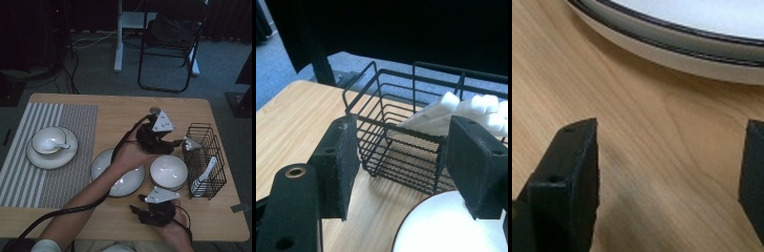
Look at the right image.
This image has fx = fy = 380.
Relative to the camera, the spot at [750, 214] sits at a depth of 10.7 centimeters.
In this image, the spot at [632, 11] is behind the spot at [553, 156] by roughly 2.5 centimeters.
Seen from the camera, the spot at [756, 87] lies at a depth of 13.9 centimeters.
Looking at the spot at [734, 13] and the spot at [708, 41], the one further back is the spot at [734, 13].
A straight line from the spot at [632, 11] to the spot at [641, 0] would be 4.9 centimeters long.
